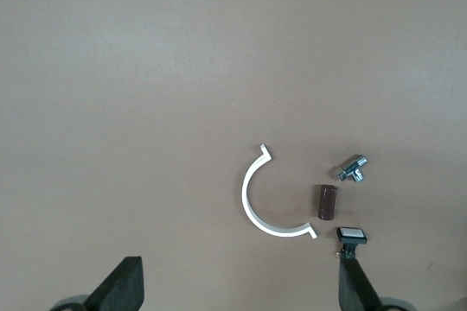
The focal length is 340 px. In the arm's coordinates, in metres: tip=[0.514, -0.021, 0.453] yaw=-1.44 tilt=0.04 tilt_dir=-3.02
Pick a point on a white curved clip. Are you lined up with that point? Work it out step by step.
White curved clip: pixel (264, 159)
Spot straight below the gripper: (257, 151)
Offset right in the picture ≈ 0.014 m
Offset up in the picture ≈ -0.012 m
Picture right, in the arm's axes = (cos(yaw), sin(yaw)) = (cos(-1.44), sin(-1.44)) = (0.130, -0.991)
Picture up, in the arm's axes = (-sin(yaw), cos(yaw)) = (0.991, 0.130)
Move = offset right * picture right + offset up * picture up = 0.014 * (0.130, -0.991) + (-0.012) * (0.991, 0.130) = (-0.010, -0.015) m
Goal = tip + move = (0.514, -0.021) + (-0.010, -0.015) = (0.504, -0.036) m
Length of the move = sqrt((-0.010)^2 + (-0.015)^2) = 0.018 m
Lined up (within 0.02 m)? 0.018 < 0.02, so yes
